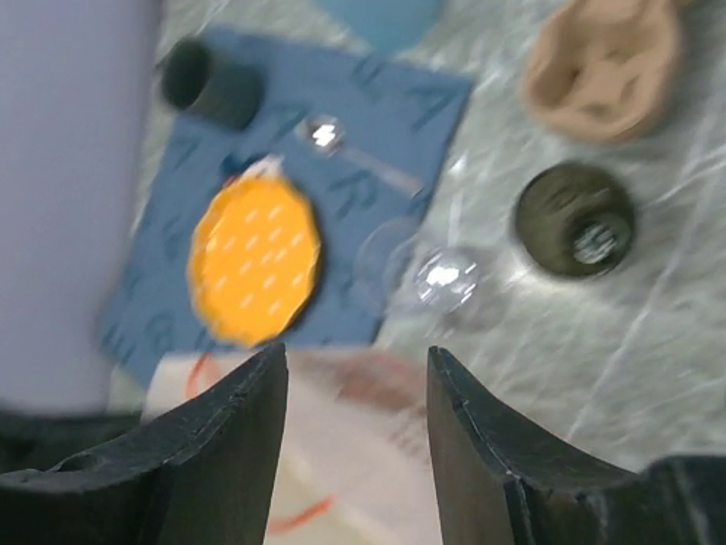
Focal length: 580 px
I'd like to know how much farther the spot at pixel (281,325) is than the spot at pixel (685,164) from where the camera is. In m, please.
0.181 m
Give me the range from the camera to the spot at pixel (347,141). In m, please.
0.637 m
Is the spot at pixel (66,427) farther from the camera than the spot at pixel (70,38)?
Nope
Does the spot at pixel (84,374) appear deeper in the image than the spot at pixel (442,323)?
Yep
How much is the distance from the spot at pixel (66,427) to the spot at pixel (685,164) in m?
0.481 m
